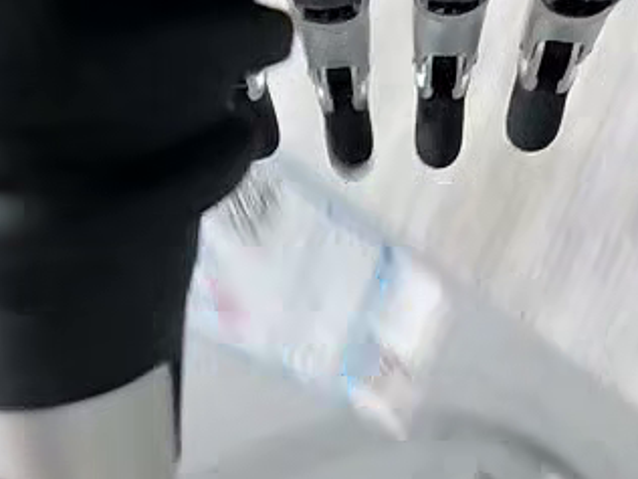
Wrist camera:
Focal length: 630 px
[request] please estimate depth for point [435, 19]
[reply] 152 millimetres.
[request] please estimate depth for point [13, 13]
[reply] 43 millimetres.
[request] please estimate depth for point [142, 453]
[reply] 67 millimetres.
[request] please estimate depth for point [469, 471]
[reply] 291 millimetres.
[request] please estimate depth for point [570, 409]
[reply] 317 millimetres.
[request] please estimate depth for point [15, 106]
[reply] 46 millimetres.
